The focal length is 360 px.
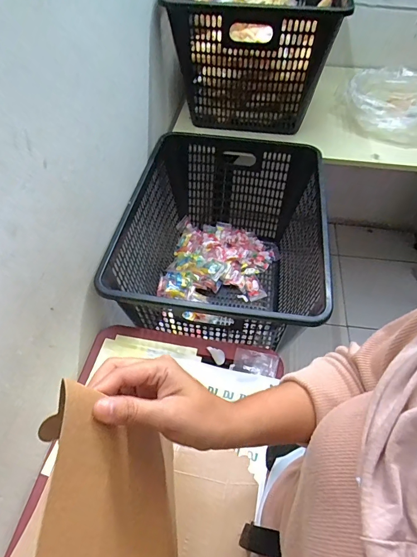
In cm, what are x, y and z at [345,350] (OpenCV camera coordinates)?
(14.6, 7.6, 38.1)

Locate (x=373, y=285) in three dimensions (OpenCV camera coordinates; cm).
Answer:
(91.3, 3.9, 198.2)

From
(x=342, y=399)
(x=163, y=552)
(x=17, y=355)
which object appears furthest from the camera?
(x=17, y=355)

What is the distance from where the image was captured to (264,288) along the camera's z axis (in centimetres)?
105.0

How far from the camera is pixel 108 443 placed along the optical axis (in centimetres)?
24.1

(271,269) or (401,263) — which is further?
(401,263)

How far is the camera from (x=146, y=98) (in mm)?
861

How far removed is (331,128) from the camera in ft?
3.404

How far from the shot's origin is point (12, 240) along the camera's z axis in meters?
0.428

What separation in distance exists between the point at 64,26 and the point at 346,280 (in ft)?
5.928

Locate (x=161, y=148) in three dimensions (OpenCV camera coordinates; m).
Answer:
(-0.129, -0.359, 0.988)

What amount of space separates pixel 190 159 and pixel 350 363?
0.832m

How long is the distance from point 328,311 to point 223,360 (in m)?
0.222

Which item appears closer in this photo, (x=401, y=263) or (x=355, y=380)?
(x=355, y=380)

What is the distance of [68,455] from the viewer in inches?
8.28

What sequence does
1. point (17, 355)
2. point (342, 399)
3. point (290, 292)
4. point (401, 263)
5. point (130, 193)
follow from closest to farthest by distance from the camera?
point (342, 399) < point (17, 355) < point (130, 193) < point (290, 292) < point (401, 263)

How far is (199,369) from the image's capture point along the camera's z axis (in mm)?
682

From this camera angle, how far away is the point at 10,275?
430mm

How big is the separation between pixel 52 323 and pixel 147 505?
33.8 centimetres

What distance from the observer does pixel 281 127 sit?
40.77 inches

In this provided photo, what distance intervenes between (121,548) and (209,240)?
92.3 cm

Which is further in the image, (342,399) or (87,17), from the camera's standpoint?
(87,17)

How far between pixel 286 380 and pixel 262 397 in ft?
0.174
